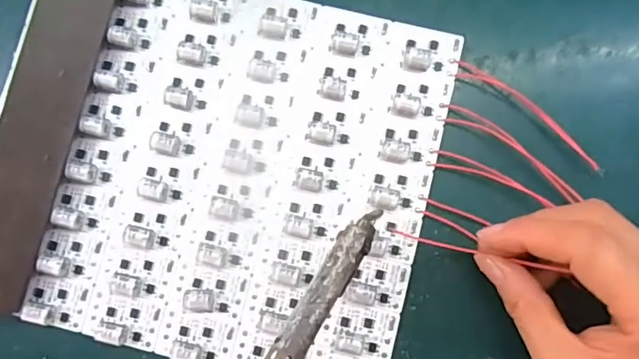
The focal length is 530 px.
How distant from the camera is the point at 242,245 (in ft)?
0.925

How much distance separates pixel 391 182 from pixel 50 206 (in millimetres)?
178

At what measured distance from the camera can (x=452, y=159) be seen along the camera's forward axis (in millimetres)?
284

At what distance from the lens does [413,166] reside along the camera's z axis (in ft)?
0.930

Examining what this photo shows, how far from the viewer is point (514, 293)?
24.4 centimetres

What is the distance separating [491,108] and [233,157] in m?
0.141

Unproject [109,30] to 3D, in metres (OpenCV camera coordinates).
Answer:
(-0.112, -0.080, 0.283)

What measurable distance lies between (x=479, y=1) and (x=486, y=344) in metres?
0.184

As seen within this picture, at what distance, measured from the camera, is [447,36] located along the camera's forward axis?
291 mm

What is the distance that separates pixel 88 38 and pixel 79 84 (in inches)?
0.97

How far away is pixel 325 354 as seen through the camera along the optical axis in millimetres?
275

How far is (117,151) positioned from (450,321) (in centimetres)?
19.9

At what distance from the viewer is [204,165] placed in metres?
0.287

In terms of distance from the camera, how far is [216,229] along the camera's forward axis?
28.3 centimetres

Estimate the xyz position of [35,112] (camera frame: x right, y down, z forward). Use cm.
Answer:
(-14.2, -3.4, 26.6)

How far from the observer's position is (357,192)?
283 mm

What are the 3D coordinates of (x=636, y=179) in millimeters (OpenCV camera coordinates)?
(166, 0, 280)
